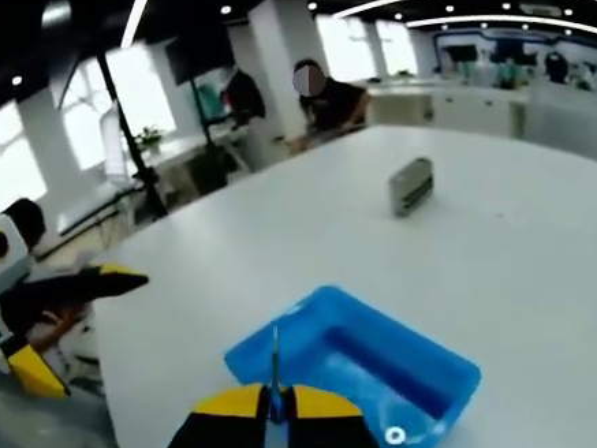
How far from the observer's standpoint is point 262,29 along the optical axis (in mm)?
3385

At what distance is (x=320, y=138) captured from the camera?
2.23 m

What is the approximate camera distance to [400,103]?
299.3 centimetres

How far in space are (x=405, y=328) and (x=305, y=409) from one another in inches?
5.93

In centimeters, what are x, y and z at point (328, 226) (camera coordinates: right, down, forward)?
(5.1, 0.3, 48.5)

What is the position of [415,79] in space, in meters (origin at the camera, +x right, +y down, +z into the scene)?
(2.128, -2.586, 4.415)

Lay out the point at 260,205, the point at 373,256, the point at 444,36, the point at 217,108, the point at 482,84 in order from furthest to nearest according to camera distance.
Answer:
1. the point at 444,36
2. the point at 482,84
3. the point at 217,108
4. the point at 260,205
5. the point at 373,256

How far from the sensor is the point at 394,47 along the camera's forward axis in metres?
5.12

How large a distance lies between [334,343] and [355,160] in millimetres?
604

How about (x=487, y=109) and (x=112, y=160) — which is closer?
(x=112, y=160)

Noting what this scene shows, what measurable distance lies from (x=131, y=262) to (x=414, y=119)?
3.43 metres

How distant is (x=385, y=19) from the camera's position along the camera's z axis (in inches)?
191.03

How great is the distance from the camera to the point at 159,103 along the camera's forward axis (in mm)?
3461

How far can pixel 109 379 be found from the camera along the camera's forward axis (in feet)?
0.85

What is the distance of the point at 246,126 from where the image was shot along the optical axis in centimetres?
219.7

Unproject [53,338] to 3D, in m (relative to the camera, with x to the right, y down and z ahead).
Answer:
(-0.754, 0.343, 0.605)

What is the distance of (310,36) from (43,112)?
381.1cm

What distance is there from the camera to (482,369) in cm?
19.6

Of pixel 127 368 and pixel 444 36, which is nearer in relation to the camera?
pixel 127 368

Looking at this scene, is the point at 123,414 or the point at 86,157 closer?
the point at 123,414

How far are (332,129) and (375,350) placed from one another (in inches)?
85.35

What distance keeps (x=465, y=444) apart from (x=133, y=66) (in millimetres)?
4468

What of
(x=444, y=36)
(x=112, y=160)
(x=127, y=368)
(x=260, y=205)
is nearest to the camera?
(x=127, y=368)
